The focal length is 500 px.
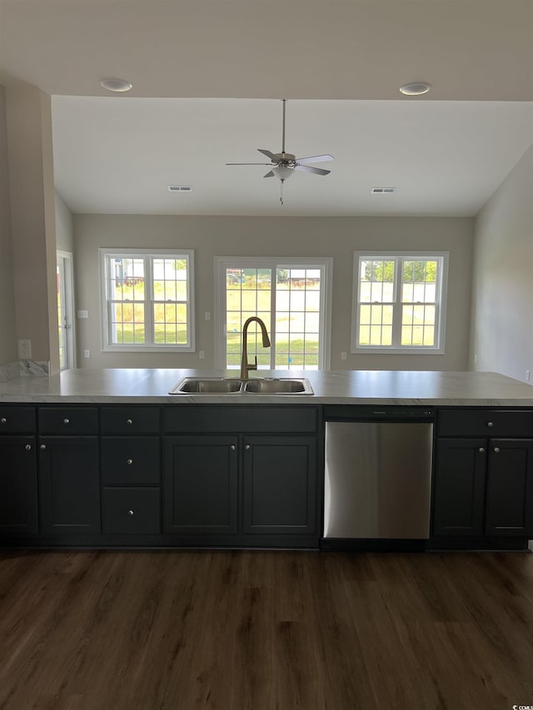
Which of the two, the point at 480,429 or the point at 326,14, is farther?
the point at 480,429

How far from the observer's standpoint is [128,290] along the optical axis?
783cm

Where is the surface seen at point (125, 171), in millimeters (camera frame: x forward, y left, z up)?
(6465, 1823, 2367)

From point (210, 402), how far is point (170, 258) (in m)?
5.43

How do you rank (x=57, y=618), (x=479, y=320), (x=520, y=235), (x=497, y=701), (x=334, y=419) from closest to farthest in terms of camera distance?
(x=497, y=701) → (x=57, y=618) → (x=334, y=419) → (x=520, y=235) → (x=479, y=320)

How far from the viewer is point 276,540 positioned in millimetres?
2814

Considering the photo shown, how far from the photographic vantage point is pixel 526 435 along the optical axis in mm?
2756

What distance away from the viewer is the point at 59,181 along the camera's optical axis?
6680mm

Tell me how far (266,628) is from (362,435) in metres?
1.07

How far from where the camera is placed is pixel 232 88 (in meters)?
3.04

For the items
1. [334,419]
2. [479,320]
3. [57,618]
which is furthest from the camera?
[479,320]

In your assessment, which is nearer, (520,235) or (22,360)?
(22,360)

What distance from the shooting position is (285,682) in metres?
1.85

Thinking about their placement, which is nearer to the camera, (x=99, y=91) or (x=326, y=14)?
(x=326, y=14)

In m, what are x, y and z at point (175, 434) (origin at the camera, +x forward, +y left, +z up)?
(2.74, 0.50, -0.43)

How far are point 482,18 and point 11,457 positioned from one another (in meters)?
3.20

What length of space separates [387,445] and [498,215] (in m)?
5.33

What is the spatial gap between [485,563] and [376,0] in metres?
2.83

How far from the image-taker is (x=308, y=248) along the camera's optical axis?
7.66 meters

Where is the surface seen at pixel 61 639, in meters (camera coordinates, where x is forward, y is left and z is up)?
(2.08, 0.85, -1.18)

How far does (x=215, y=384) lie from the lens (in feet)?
10.4

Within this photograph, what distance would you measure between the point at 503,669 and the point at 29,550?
7.92 feet

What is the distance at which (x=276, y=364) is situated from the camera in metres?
7.95
